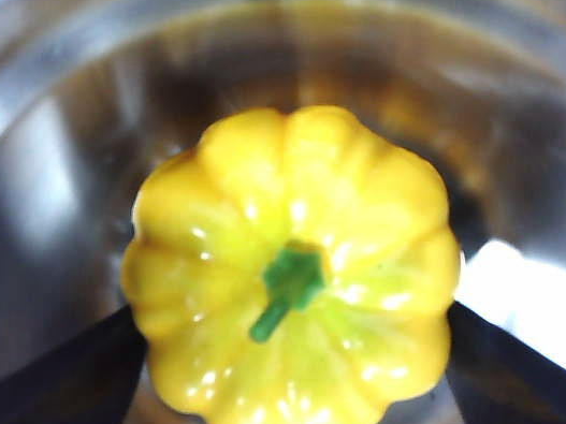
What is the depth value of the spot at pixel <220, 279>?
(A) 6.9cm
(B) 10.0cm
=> (B) 10.0cm
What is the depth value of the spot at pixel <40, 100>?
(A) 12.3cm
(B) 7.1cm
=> (A) 12.3cm
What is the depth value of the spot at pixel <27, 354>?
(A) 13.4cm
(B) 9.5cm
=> (A) 13.4cm
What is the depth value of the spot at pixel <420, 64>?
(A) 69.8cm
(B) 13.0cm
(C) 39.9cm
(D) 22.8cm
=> (B) 13.0cm
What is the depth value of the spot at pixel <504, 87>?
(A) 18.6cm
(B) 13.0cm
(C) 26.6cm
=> (B) 13.0cm
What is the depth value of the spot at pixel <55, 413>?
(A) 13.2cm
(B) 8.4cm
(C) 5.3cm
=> (B) 8.4cm
